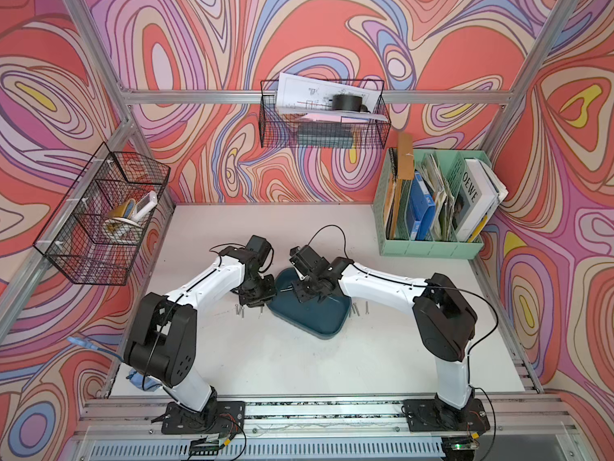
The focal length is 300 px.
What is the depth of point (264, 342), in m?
0.883
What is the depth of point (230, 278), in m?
0.595
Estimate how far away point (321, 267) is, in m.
0.720
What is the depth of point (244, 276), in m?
0.644
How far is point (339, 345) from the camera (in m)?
0.872
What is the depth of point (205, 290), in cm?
53.3
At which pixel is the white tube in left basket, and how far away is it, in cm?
(144, 206), 75.6 cm
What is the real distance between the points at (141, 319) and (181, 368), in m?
0.099
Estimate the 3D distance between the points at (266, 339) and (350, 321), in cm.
26.0
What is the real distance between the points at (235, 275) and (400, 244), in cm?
62.5
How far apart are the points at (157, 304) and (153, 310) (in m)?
0.010
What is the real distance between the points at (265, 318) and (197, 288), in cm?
43.9
